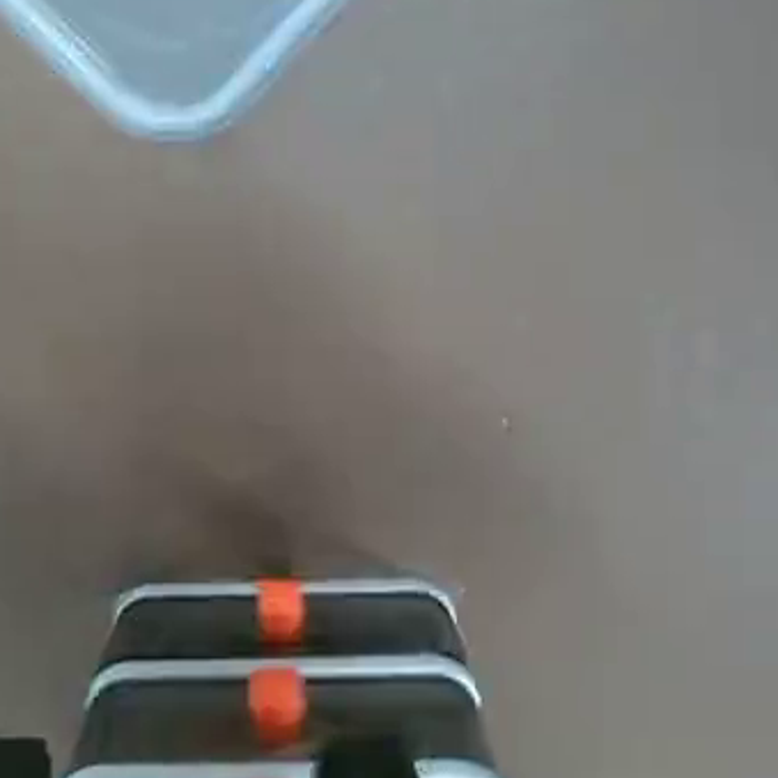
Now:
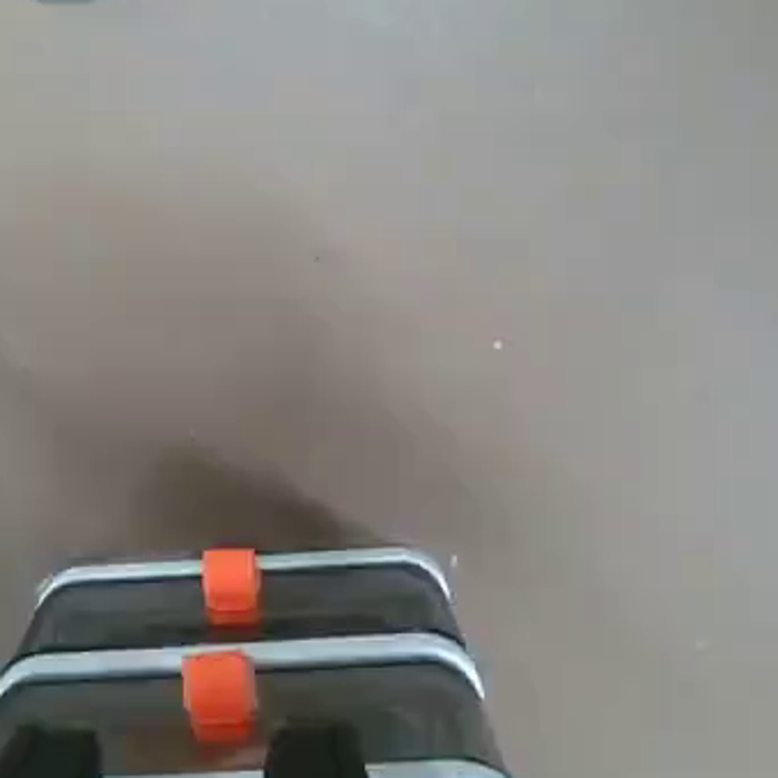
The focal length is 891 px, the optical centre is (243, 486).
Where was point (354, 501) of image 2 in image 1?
[380, 539]
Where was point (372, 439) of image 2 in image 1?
[398, 490]
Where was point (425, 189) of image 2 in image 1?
[451, 296]
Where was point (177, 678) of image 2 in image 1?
[241, 686]
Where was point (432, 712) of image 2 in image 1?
[440, 719]
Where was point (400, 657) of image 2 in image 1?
[417, 675]
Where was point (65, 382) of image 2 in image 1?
[147, 435]
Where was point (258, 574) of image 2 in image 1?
[301, 600]
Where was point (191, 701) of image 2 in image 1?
[255, 705]
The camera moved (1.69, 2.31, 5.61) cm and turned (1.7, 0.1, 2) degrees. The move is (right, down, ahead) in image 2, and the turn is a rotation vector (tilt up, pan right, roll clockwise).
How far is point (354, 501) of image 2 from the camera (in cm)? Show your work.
Same point in image 1: (380, 539)
Lens distortion: small
Corrected for the turn = (380, 539) rotated by (-1.7, -0.1, -2) degrees = (381, 561)
Disparity in y = 561 - 501 = 60 px
Pixels from centre = 561 - 486 = 75 px
Depth = (focal length * move down - pixels from centre * move ahead) / disparity = (891 * 2.31 - 75 * 5.61) / 60 = (2058.21 - 420.75) / 60 = 1637.46 / 60 = 27.3 cm
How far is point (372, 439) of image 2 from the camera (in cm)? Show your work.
Same point in image 1: (398, 490)
Lens distortion: small
Corrected for the turn = (398, 490) rotated by (-1.7, -0.1, -2) degrees = (397, 511)
Disparity in y = 511 - 439 = 72 px
Pixels from centre = 511 - 486 = 25 px
Depth = (focal length * move down - pixels from centre * move ahead) / disparity = (891 * 2.31 - 25 * 5.61) / 72 = (2058.21 - 140.25) / 72 = 1917.96 / 72 = 26.6 cm
